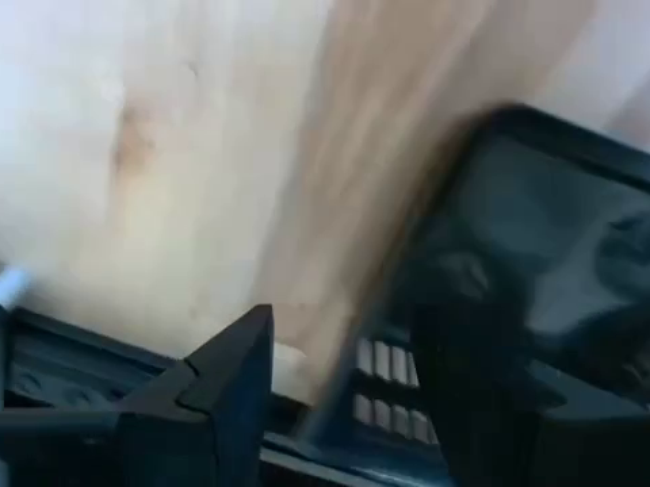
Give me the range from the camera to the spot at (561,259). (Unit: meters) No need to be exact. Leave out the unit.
0.15
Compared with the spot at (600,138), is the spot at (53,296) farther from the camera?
Yep.
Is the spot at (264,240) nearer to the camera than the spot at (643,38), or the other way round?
spot at (643,38)
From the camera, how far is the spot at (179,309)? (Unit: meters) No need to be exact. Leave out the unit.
0.18
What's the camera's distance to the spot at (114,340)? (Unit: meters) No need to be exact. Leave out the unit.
0.19
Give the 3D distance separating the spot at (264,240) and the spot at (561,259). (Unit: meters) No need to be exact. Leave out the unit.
0.10
